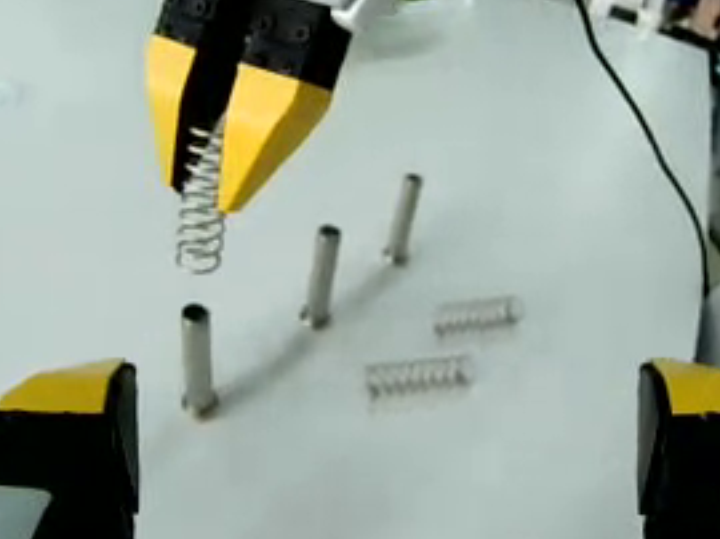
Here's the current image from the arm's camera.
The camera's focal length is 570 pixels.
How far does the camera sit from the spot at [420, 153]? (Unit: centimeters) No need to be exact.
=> 50 cm from the camera.
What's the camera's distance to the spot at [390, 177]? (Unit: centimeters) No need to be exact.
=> The spot at [390, 177] sits about 45 cm away.
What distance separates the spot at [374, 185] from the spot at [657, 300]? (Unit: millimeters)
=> Close to 232 mm.
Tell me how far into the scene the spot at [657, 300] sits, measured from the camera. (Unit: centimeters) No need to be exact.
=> Roughly 37 cm from the viewpoint.
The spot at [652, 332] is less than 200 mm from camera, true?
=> No.
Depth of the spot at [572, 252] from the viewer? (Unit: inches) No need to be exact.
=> About 16 in from the camera.
